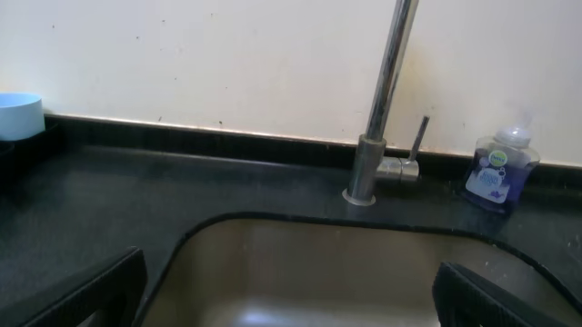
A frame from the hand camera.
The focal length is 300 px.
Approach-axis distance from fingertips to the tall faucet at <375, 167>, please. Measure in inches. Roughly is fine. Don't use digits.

Eleven inches

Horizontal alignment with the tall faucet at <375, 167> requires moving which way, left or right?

Right

